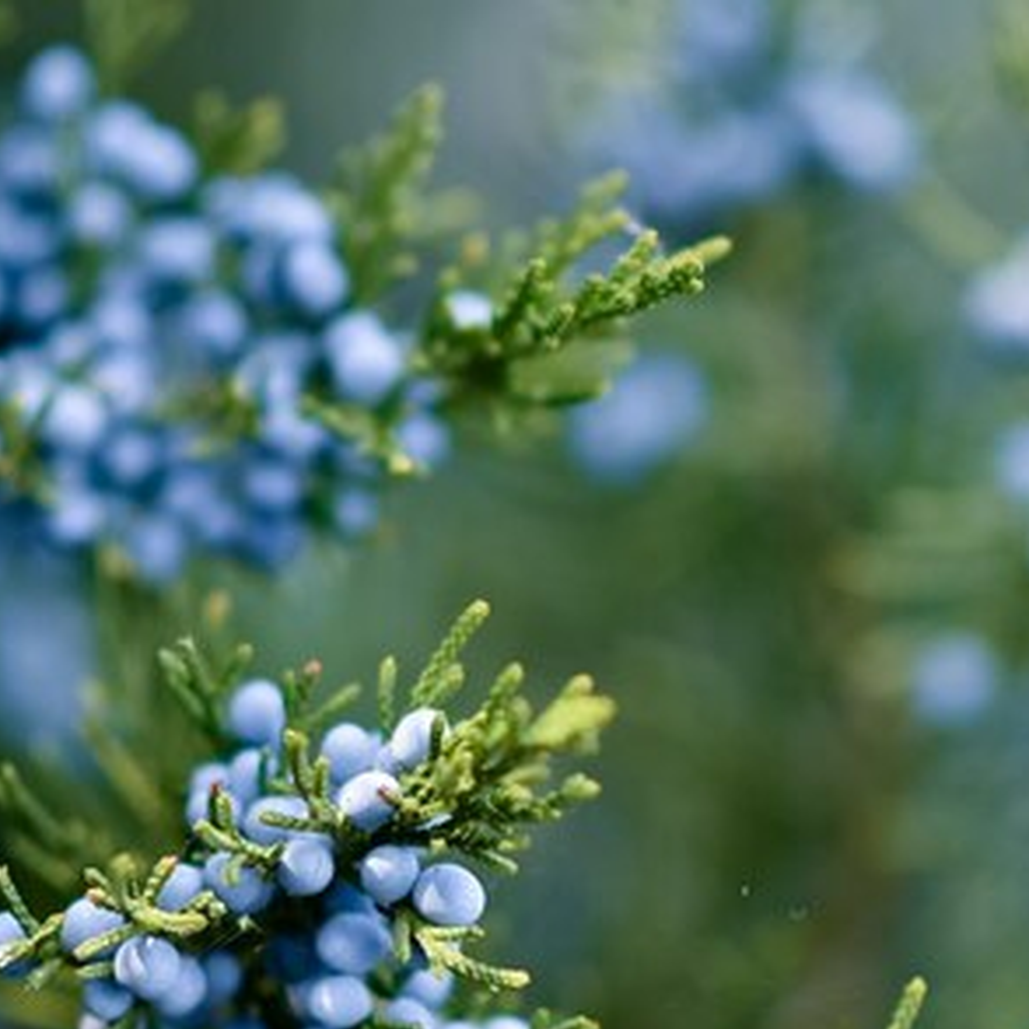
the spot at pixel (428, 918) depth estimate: 281 mm
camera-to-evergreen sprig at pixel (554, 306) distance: 303 mm
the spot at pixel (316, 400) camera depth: 320 mm
